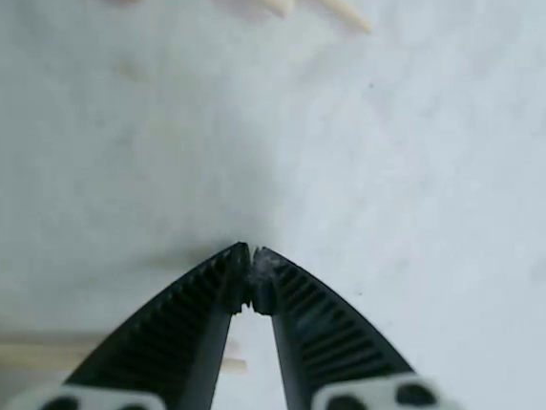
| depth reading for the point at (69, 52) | 0.121 m |
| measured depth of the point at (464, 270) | 0.164 m |
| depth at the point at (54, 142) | 0.126 m |
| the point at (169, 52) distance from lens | 0.126 m |
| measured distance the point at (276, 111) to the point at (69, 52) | 0.061 m |
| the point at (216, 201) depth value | 0.140 m |
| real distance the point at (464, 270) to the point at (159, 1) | 0.140 m |
